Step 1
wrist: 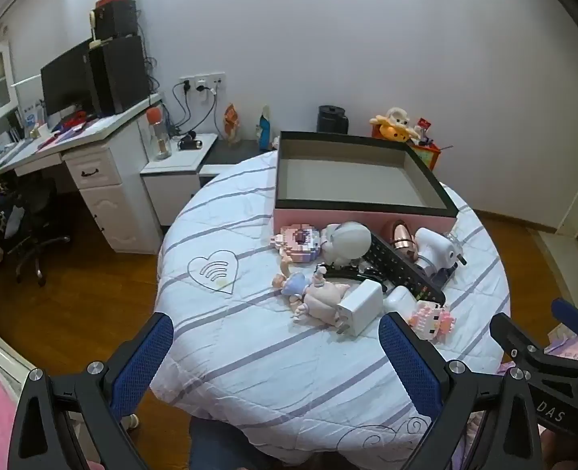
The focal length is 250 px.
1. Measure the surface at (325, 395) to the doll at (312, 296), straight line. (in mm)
Roughly 103 millimeters.
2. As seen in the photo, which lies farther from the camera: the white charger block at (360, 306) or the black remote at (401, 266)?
The black remote.
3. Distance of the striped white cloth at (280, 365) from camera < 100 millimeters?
No.
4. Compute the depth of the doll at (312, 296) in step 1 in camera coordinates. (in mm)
Roughly 248 millimeters.
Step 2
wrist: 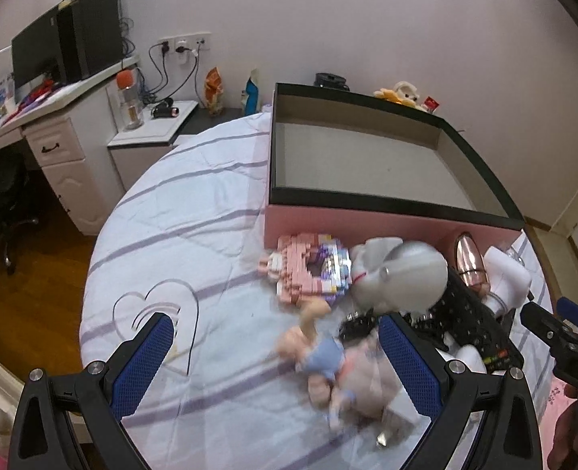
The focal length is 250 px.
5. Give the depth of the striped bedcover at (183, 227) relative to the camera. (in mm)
Roughly 195 millimeters.
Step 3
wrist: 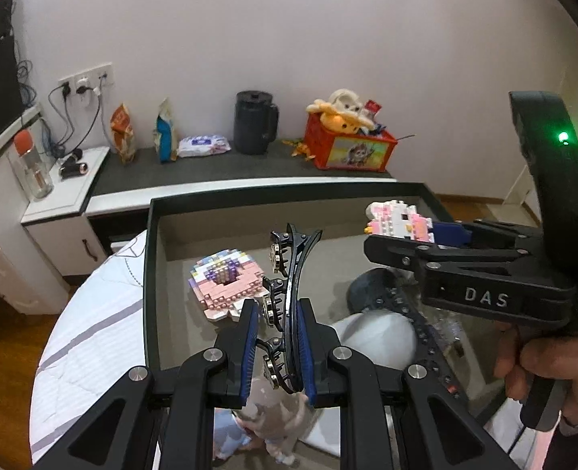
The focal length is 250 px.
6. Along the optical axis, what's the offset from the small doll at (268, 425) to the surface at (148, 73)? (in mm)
Roughly 549 millimeters.
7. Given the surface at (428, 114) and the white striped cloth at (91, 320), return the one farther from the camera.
The surface at (428, 114).
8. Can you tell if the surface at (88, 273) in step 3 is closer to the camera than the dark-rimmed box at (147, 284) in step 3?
No.
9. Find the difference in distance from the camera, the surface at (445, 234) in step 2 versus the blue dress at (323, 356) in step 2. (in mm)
Roughly 71 millimeters.
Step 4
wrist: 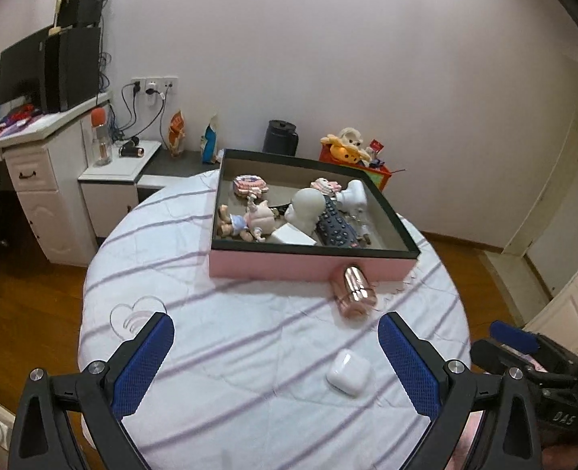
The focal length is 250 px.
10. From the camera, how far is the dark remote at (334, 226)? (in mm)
Roughly 370 millimeters.
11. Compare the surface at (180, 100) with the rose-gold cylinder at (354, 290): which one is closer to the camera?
The rose-gold cylinder at (354, 290).
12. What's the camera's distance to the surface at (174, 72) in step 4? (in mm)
Roughly 898 millimeters.
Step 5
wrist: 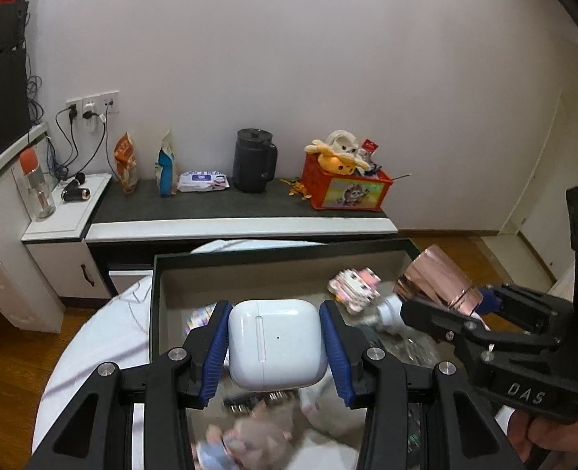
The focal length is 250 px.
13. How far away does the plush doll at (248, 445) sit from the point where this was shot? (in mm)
Roughly 111 millimeters.
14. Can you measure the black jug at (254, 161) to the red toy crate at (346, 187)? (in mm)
Roughly 364 millimeters.
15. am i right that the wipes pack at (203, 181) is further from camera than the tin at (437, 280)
Yes.
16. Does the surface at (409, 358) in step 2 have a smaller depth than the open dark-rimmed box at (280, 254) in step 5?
Yes.
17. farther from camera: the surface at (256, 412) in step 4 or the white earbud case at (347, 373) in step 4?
The white earbud case at (347, 373) in step 4.
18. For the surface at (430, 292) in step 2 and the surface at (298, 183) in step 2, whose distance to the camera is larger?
The surface at (298, 183) in step 2.
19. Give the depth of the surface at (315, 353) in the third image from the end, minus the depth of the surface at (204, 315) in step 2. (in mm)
-70 millimeters.
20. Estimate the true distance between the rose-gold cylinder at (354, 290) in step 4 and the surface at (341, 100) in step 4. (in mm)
Roughly 1140 millimeters.
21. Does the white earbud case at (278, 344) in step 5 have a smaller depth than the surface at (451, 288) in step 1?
Yes.
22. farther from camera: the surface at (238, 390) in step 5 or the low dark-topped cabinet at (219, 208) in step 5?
The low dark-topped cabinet at (219, 208) in step 5.
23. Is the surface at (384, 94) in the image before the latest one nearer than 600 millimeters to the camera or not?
No.
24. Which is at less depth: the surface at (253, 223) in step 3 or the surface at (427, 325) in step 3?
The surface at (427, 325) in step 3.
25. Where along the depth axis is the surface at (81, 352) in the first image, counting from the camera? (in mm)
Roughly 776 millimeters.
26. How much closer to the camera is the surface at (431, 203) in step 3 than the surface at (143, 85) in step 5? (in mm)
423 millimeters.
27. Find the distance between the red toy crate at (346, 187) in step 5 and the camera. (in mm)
Roughly 934 millimeters.
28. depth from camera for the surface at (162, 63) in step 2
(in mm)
Roughly 842 millimeters.
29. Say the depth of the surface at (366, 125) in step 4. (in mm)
Roughly 1219 millimeters.
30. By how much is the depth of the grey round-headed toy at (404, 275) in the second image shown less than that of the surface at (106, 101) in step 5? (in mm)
512 millimeters.
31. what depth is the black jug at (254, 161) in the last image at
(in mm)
Roughly 864 millimeters.
